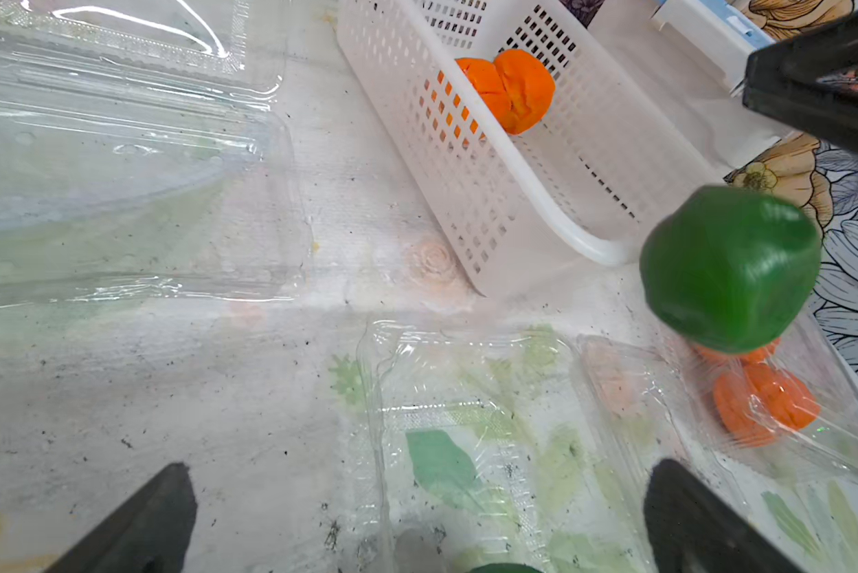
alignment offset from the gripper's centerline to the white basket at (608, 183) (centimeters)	right: 18, down: 8
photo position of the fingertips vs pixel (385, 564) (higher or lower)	higher
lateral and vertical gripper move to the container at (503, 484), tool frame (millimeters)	right: 39, down: 128
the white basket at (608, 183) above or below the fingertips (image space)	above
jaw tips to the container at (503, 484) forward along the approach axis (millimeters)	94
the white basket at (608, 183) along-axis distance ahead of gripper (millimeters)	368
